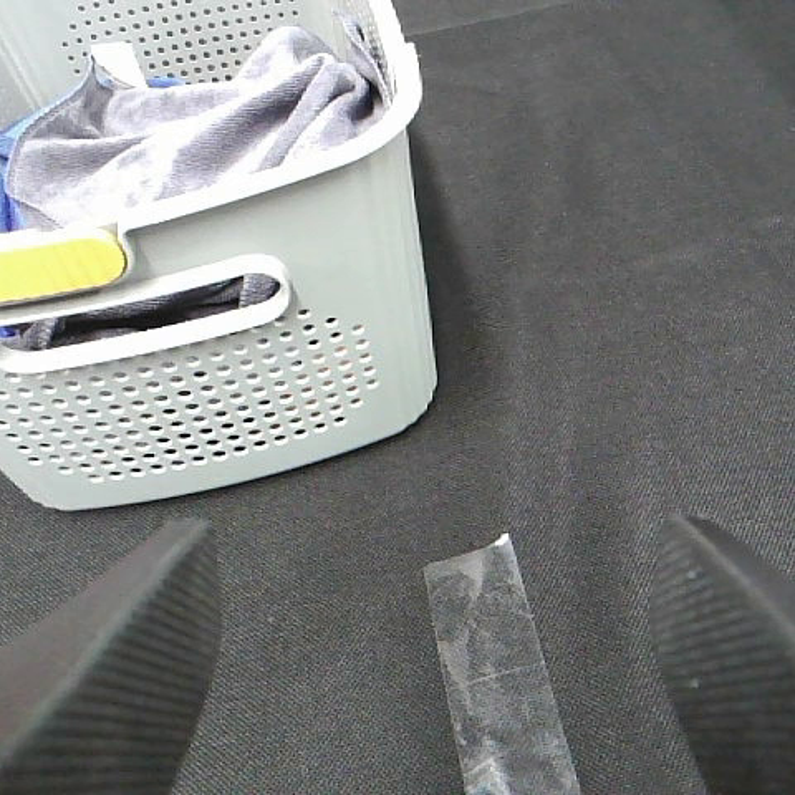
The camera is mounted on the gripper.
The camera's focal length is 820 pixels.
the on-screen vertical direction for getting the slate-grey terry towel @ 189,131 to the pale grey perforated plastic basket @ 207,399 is down
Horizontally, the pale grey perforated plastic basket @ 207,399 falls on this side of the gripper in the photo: left
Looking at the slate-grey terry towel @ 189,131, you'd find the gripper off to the right in this shot.
